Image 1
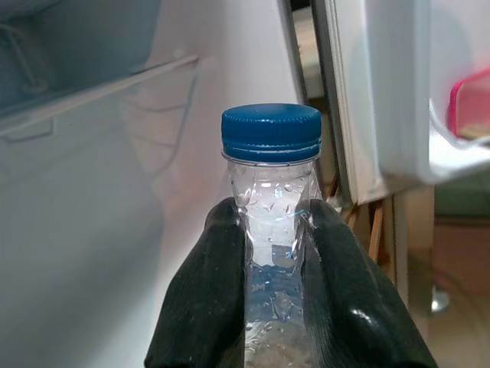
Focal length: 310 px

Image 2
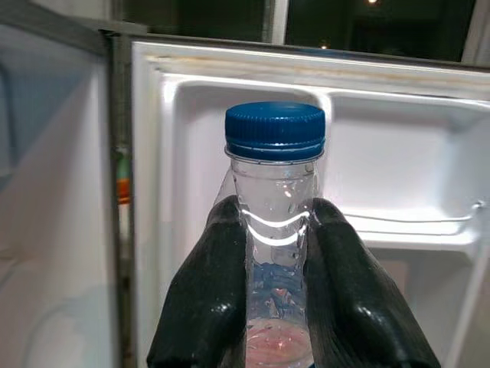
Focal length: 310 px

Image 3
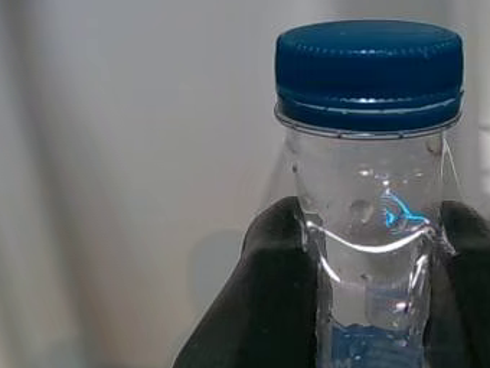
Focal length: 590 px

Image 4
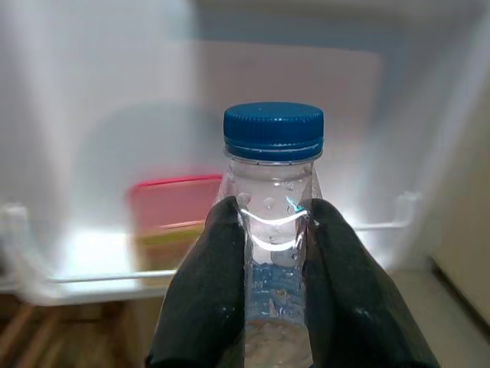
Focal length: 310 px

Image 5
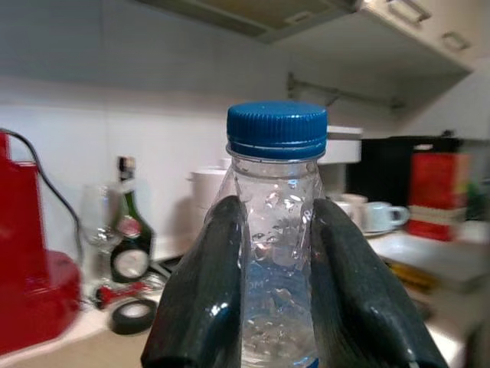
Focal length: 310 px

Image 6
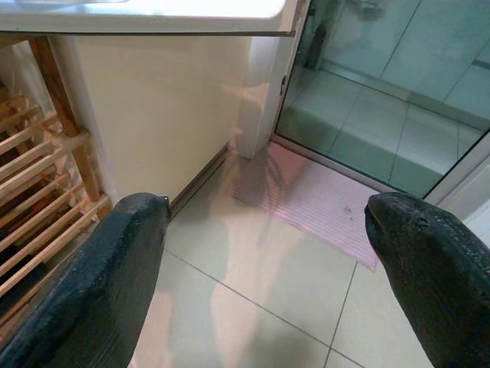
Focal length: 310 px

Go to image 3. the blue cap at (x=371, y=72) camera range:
2.9 inches
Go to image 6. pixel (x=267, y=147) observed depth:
46.4 inches
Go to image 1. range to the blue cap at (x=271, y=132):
3.0 inches
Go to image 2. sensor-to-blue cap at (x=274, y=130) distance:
3.0 inches
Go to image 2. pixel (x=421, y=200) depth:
13.7 inches
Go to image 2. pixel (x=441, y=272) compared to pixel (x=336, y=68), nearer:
pixel (x=336, y=68)
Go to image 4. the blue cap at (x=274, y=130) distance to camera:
3.0 inches
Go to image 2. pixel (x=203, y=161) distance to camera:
13.1 inches
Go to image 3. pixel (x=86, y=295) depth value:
7.6 inches
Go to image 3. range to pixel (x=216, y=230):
8.4 inches
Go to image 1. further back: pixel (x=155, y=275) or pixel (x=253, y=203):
pixel (x=155, y=275)
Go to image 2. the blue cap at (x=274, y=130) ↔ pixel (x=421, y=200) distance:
13.1 inches
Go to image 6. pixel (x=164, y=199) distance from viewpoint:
3.8 inches
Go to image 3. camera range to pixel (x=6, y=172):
6.7 inches
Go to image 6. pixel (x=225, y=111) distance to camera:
37.3 inches
